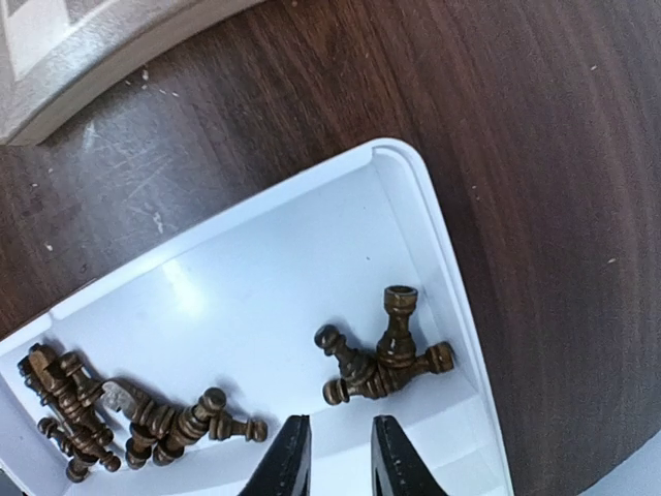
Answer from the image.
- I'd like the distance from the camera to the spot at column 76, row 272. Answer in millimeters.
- 133 millimeters.
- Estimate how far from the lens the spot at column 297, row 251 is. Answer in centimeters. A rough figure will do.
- 14 centimeters.
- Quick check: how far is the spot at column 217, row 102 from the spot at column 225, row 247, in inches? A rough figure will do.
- 2 inches.
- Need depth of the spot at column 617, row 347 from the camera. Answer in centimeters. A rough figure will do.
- 17 centimeters.
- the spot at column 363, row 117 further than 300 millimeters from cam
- No.
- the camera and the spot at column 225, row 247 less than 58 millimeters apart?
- No.
